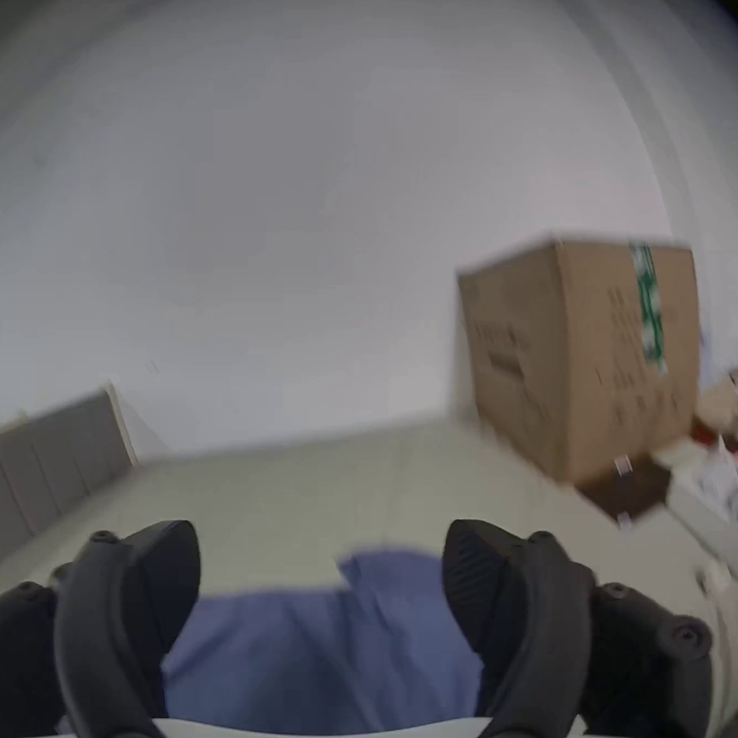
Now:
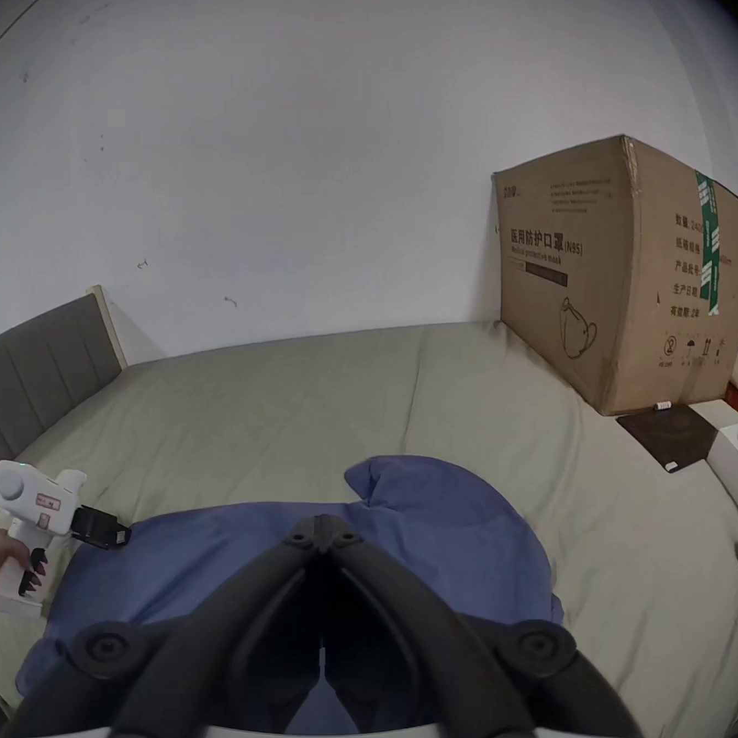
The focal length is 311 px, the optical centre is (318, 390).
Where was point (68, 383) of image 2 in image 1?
[82, 473]
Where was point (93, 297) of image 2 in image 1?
[105, 393]
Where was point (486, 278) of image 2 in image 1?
[458, 370]
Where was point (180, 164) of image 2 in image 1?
[183, 278]
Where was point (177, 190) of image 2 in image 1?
[181, 303]
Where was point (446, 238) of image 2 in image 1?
[419, 339]
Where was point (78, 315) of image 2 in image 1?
[92, 410]
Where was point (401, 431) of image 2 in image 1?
[383, 526]
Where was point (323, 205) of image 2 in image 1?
[310, 318]
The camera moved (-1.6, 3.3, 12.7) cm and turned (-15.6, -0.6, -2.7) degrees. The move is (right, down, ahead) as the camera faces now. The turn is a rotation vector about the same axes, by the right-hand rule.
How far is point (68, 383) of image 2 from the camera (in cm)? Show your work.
Same point in image 1: (82, 473)
Lens distortion: too large to triangulate
Depth by eye ≈ 89.1 cm
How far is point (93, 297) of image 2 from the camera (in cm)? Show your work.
Same point in image 1: (105, 393)
Lens distortion: too large to triangulate
Depth by eye ≈ 103.1 cm
